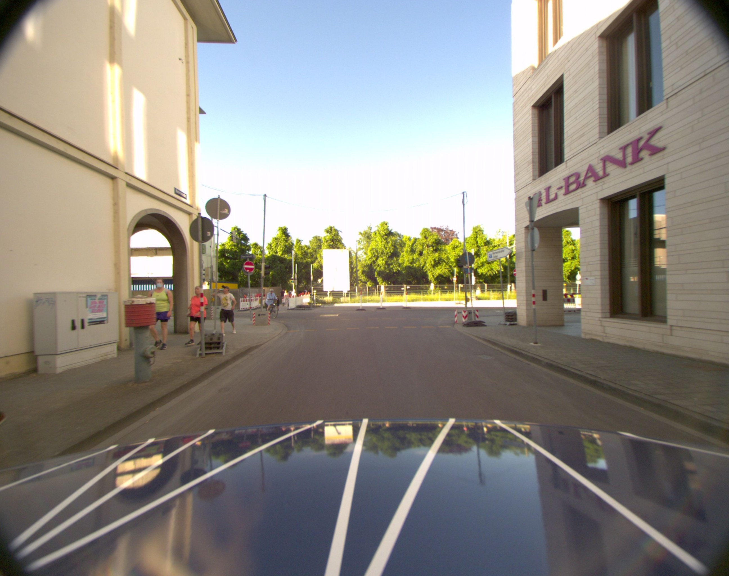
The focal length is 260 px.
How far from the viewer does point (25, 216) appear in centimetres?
444

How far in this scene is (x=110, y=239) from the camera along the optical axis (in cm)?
595

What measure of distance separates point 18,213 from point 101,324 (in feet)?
7.26

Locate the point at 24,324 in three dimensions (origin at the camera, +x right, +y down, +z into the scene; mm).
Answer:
(-5768, 570, 4317)

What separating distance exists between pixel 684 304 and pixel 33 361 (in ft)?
38.3

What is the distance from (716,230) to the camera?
4.36 m

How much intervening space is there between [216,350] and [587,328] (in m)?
9.46

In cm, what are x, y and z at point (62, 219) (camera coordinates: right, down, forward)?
(-594, -139, 502)

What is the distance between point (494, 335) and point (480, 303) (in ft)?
72.1

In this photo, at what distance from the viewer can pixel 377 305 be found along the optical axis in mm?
27696

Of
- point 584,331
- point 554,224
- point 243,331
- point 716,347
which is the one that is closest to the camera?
point 716,347

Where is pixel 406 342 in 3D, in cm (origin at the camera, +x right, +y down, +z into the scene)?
(124, 157, 788)

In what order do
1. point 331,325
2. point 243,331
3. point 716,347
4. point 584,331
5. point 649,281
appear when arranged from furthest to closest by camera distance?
point 331,325 > point 243,331 > point 584,331 > point 649,281 > point 716,347

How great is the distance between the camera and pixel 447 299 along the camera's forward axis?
97.0ft

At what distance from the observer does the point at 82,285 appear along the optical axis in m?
5.34

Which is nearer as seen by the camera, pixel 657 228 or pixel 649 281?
pixel 649 281

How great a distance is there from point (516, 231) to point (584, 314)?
4.00m

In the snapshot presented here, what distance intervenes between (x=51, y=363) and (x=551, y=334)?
11.8 metres

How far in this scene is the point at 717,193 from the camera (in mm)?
4329

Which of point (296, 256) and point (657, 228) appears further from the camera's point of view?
point (296, 256)

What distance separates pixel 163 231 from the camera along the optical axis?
28.8ft

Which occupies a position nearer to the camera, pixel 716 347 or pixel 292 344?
pixel 716 347

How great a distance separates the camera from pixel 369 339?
8.50m
